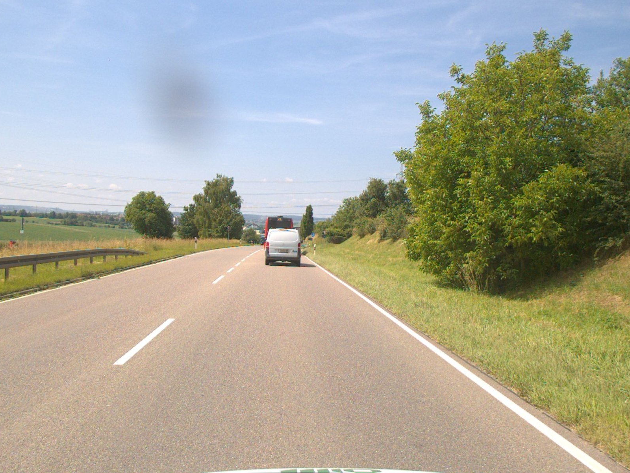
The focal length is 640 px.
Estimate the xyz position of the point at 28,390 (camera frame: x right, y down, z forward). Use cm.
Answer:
(-275, 141, 603)

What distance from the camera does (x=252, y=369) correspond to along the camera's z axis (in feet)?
23.7

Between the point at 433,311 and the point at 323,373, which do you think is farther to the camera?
the point at 433,311

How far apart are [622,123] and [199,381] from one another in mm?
17698

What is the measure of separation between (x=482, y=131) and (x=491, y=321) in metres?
11.5

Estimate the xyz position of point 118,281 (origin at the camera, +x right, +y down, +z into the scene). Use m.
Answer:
(-6.13, 1.34, 19.66)

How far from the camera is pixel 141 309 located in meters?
12.7

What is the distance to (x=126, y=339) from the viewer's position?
8988mm

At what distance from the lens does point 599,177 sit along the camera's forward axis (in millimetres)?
17179

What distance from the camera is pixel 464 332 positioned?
9494mm

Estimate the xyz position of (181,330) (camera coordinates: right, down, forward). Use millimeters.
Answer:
(-2102, 1415, 9971)

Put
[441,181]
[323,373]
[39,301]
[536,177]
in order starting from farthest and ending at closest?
[441,181], [536,177], [39,301], [323,373]

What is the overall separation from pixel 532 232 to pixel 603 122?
361cm

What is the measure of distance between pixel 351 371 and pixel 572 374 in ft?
7.57

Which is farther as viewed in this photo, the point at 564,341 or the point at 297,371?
the point at 564,341

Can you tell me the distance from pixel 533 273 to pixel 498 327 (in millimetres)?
10633

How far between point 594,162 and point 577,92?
13.2 ft

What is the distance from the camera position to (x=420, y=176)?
65.1ft

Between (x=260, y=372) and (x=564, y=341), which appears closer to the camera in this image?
(x=260, y=372)

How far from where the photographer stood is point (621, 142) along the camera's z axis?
16.4 meters

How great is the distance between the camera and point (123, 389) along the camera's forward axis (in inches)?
243

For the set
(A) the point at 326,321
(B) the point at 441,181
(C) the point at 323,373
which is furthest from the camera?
(B) the point at 441,181

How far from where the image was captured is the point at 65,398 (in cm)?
583
